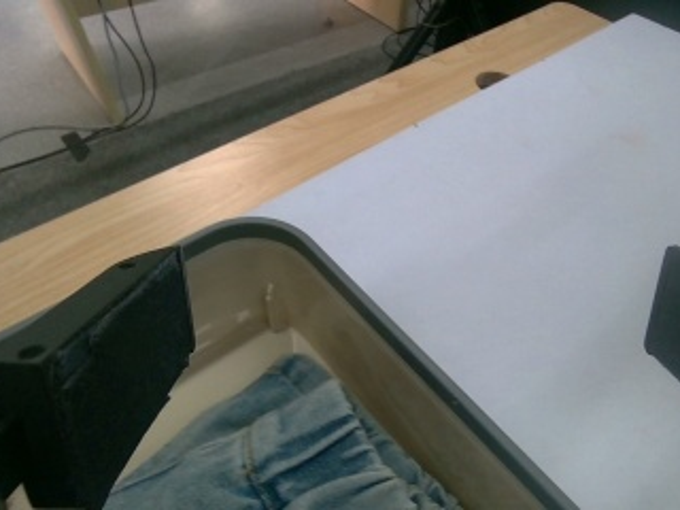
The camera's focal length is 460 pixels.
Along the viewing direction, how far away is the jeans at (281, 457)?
7.1 in
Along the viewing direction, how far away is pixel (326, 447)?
7.2 in
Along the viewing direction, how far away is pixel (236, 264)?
9.6 in
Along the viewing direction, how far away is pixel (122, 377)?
2.8 in
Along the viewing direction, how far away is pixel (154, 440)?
9.9 in
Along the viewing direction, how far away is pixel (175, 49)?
70.2 in
